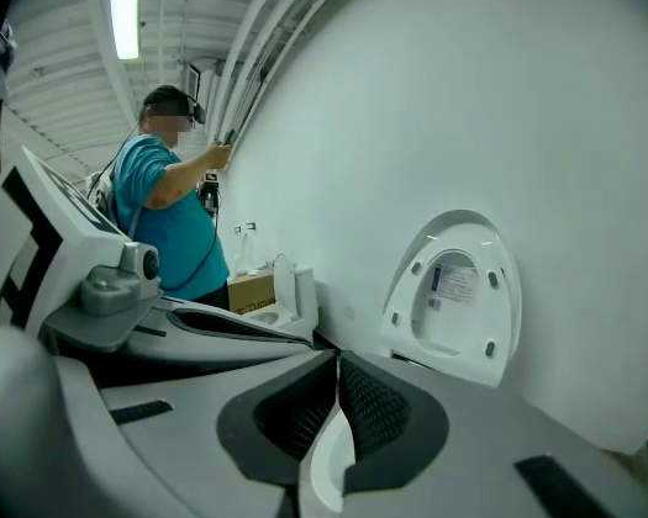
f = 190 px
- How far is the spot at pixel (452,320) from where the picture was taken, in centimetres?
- 50.6 centimetres
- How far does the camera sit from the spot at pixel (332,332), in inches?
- 52.6 inches
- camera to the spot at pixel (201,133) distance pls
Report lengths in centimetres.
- 269.6 centimetres
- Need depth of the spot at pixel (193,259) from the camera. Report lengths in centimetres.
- 66.5 centimetres
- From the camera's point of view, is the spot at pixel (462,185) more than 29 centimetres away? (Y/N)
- Y
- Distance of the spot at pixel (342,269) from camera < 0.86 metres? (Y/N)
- N
